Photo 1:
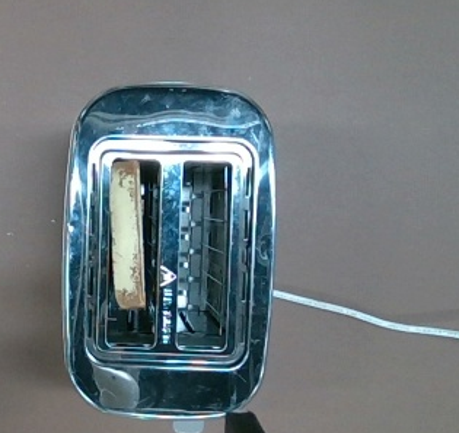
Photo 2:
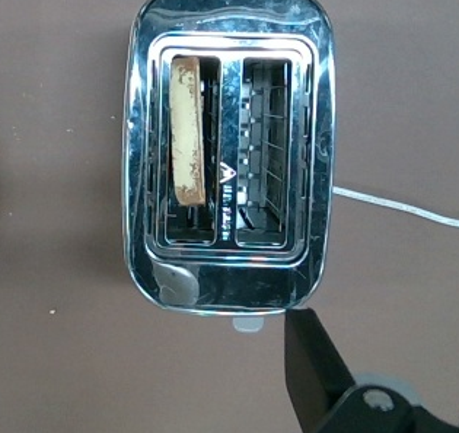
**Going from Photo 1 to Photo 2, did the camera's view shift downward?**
yes

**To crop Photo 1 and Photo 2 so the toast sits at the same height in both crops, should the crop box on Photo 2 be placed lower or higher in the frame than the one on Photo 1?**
higher

